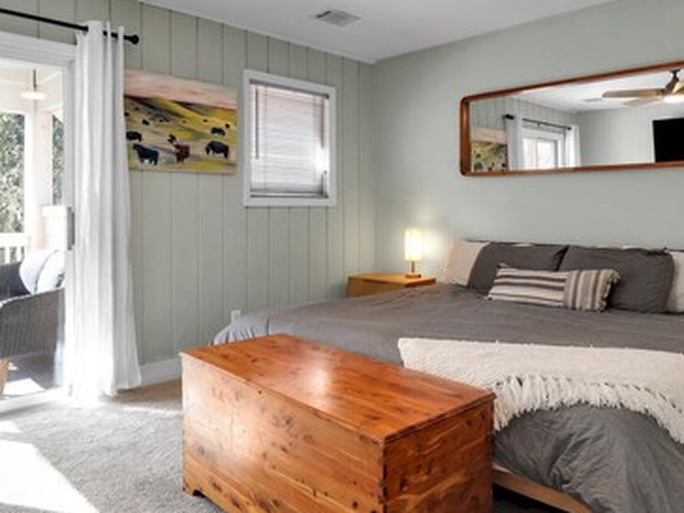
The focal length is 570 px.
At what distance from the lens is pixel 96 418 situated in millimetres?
3112

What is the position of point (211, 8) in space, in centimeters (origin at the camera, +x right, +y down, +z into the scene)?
(-90, -170, 371)

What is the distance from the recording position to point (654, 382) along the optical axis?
6.26 ft

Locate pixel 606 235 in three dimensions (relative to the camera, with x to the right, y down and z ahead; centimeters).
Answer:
(175, -15, 396)

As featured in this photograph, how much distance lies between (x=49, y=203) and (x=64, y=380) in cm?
108

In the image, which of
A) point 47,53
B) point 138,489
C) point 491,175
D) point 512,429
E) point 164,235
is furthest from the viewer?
point 491,175

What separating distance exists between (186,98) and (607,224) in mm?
2967

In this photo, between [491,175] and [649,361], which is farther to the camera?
[491,175]

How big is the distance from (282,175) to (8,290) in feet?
7.17

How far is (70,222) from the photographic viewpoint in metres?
3.30

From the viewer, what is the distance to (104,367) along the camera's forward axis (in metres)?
3.36

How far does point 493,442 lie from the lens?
1.95 m

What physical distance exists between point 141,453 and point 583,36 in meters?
3.75

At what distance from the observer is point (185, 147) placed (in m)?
3.80

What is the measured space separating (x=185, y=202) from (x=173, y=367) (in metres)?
1.13

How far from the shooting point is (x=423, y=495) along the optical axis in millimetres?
1661

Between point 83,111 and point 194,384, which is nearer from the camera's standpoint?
point 194,384

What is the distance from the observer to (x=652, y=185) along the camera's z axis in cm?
375

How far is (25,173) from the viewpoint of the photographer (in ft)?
10.5

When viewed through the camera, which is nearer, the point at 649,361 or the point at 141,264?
the point at 649,361

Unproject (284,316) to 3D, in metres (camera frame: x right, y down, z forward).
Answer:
(-0.30, 0.30, 2.94)

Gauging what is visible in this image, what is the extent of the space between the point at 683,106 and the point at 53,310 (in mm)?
4028

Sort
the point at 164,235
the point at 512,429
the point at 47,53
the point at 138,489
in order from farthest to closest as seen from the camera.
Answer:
the point at 164,235, the point at 47,53, the point at 138,489, the point at 512,429
